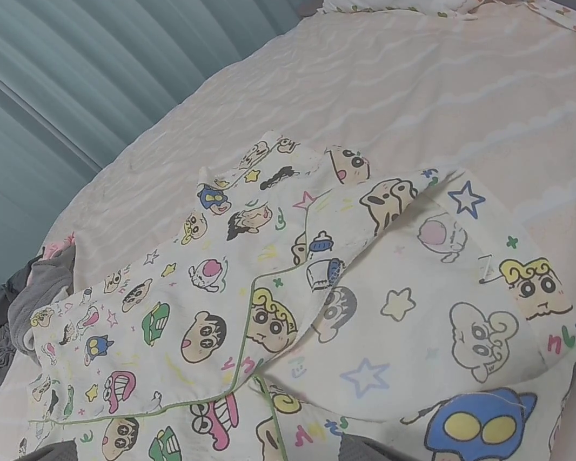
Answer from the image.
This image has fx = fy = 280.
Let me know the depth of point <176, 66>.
Roughly 126.6 centimeters.
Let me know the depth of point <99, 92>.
Roughly 118.9 centimeters.
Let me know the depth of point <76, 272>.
Roughly 47.7 centimeters.
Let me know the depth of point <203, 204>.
Roughly 34.0 centimeters.
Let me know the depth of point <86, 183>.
Roughly 140.7 centimeters.
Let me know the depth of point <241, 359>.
Roughly 17.2 centimeters.
